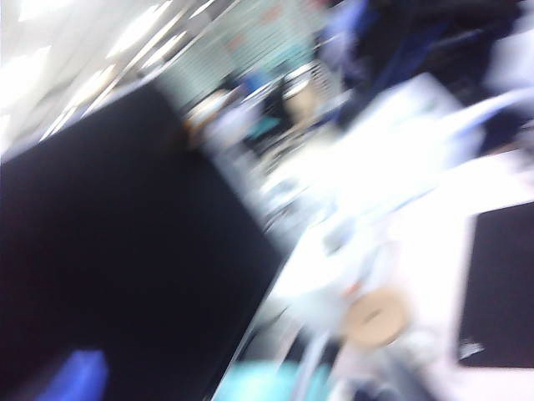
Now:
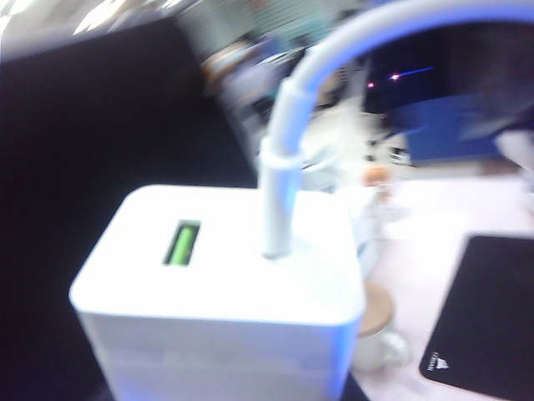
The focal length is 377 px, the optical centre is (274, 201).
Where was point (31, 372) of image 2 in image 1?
out of view
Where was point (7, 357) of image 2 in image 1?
out of view
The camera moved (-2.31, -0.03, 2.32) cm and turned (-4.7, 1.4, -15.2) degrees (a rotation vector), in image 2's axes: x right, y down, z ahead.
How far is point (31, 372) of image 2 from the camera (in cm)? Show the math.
Same point in image 1: out of view, so can't triangulate
Estimated depth ≈ 29.1 cm
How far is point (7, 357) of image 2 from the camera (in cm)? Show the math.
Same point in image 1: out of view, so can't triangulate
Estimated depth ≈ 27.8 cm
